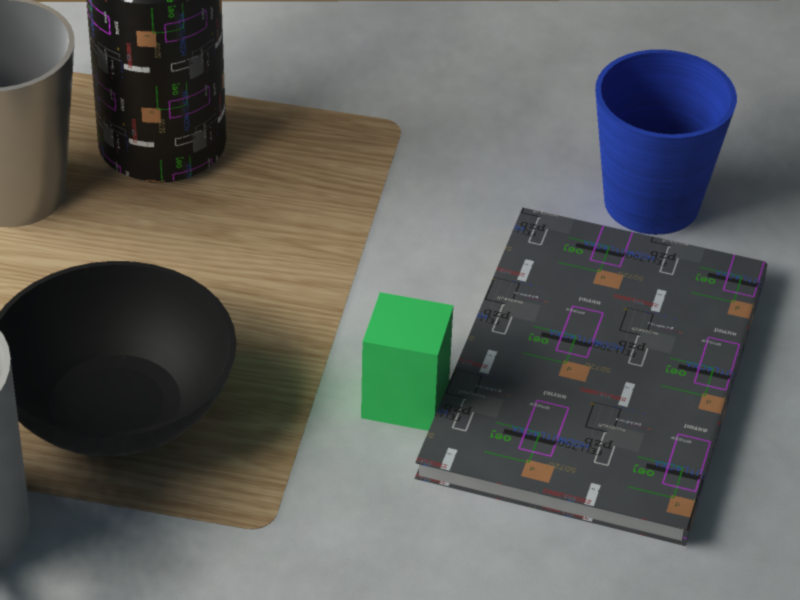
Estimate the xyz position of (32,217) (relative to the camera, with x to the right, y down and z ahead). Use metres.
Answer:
(-0.203, -0.046, 1.310)

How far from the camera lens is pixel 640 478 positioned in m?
1.171

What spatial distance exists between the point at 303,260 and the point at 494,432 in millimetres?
171

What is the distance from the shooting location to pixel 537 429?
1.193 m

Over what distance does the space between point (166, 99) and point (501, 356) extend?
9.28 inches

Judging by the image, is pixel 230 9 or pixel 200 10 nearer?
pixel 200 10

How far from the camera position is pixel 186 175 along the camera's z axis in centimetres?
133.5

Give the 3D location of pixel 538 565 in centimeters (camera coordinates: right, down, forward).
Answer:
(6.7, 12.8, 114.5)

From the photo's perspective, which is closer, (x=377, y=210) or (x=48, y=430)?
(x=48, y=430)

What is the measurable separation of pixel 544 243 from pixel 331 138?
156mm

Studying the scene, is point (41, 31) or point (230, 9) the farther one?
point (230, 9)

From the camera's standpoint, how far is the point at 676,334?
124.5cm

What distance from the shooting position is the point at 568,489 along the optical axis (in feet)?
3.820

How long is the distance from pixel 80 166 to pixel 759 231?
0.385 m

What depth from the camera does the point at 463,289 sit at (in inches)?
50.58

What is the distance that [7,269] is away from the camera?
1.287 m

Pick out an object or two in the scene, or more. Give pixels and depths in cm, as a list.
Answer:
- block (406, 360): 117.7 cm
- cup (657, 164): 127.5 cm

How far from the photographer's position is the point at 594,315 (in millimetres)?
1254
